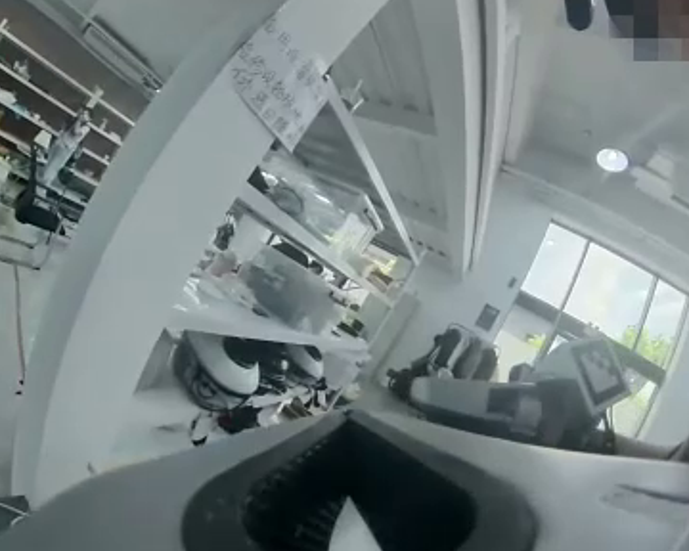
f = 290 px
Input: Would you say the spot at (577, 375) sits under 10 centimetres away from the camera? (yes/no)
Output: No.
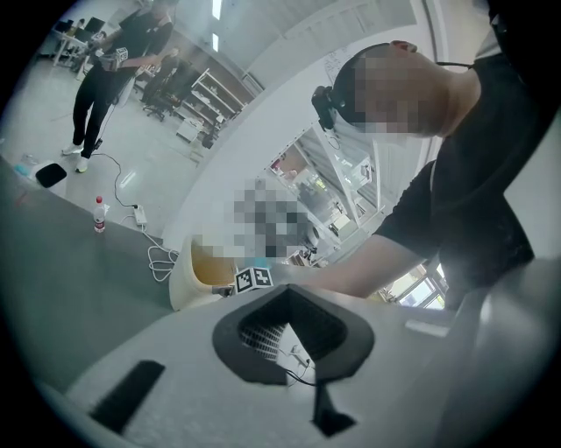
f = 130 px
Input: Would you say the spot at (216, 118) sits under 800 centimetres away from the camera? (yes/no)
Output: Yes.
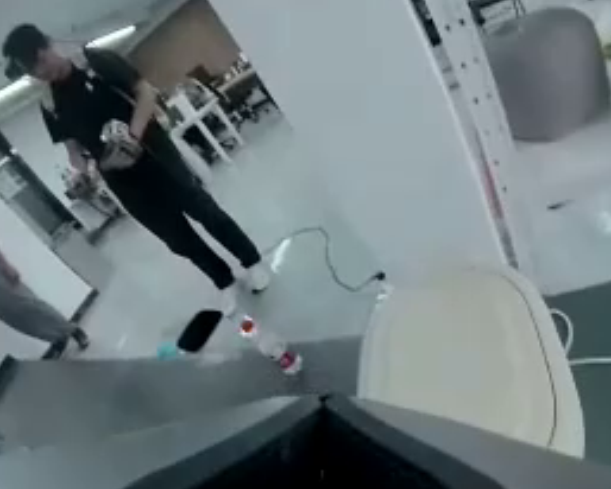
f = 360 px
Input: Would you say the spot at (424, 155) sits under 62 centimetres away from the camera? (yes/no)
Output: Yes.
